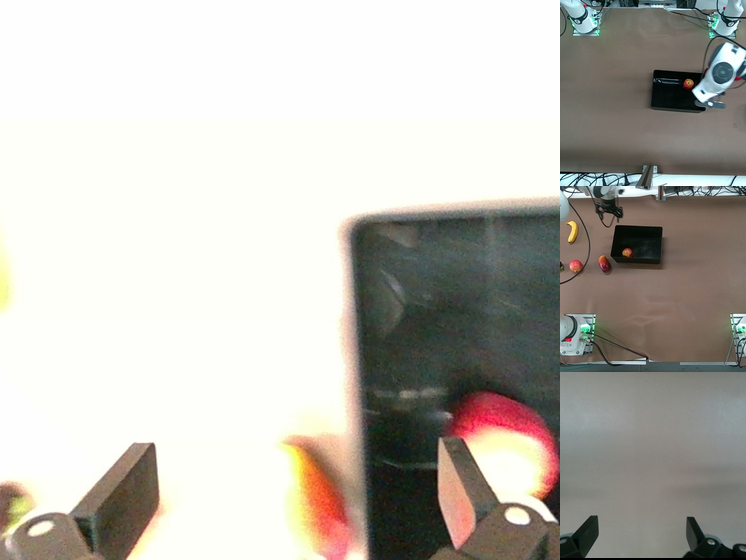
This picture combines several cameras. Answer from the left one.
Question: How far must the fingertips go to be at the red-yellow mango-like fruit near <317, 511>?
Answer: ~27 cm.

